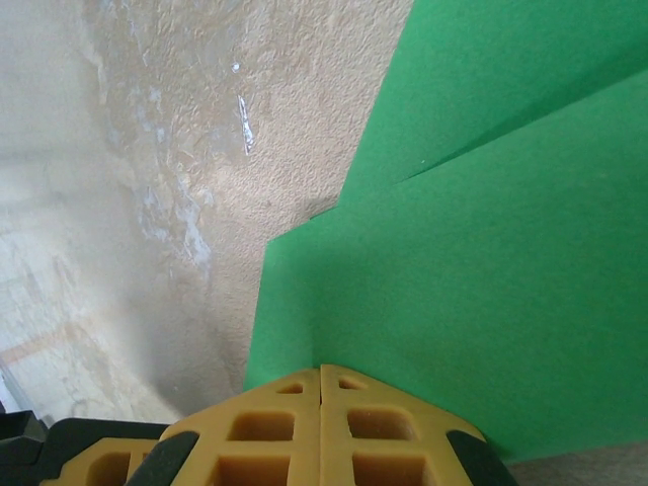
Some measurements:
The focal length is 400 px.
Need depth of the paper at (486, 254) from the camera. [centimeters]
Estimated at 6.2 centimeters.

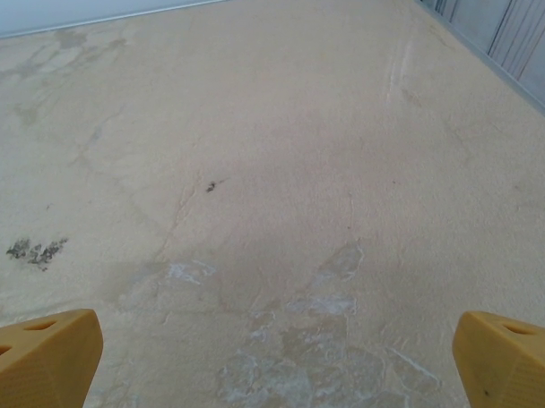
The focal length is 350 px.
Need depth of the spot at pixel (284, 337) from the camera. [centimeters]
Estimated at 15.4 centimeters.

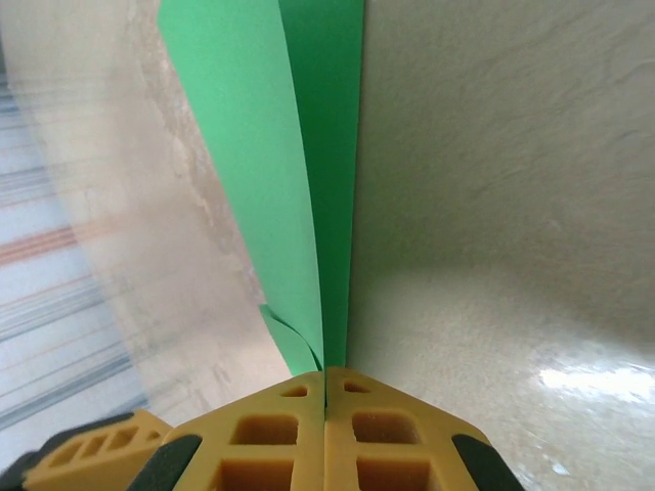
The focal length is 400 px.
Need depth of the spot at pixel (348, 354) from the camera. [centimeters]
Estimated at 15.6 centimeters.

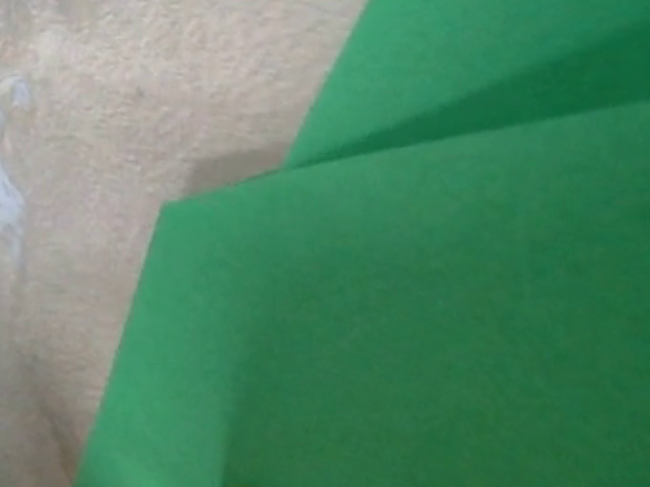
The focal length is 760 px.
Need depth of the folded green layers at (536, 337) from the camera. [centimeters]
Estimated at 6.5 centimeters.

